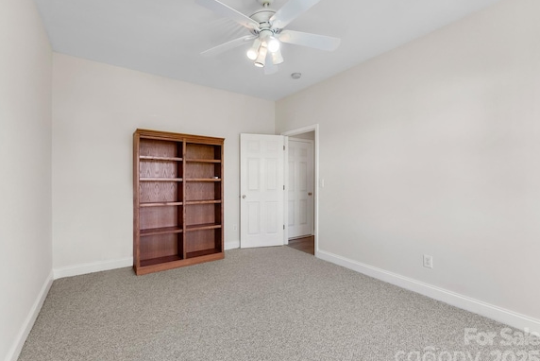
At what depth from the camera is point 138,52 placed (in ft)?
9.52

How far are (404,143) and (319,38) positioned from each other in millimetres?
1536

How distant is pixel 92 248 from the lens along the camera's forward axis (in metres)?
3.08

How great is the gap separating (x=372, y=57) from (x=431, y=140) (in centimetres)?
128

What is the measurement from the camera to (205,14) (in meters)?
2.27

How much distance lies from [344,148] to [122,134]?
3031 mm

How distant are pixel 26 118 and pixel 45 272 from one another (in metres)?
1.63

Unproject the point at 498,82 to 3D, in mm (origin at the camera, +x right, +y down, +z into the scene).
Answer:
(1924, -823, 2205)

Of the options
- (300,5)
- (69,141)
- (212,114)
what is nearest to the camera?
(300,5)

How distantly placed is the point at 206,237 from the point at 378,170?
2.69 m

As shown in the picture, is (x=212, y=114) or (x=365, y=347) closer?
(x=365, y=347)

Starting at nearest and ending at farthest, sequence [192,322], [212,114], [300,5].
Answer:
[300,5] < [192,322] < [212,114]

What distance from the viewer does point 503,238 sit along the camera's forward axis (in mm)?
2178

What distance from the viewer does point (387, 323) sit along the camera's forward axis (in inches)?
82.5

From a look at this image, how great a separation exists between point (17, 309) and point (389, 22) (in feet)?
12.4

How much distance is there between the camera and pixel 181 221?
352 cm

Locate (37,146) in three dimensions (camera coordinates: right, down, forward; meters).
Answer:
(-2.10, -0.30, 2.17)

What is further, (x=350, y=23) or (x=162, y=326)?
(x=350, y=23)

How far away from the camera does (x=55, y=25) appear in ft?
7.78

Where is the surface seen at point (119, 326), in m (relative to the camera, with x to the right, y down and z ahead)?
(-1.21, 1.17, 1.95)

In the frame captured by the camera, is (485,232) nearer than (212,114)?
Yes

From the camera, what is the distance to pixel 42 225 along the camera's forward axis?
7.78ft

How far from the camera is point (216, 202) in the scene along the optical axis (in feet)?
12.6
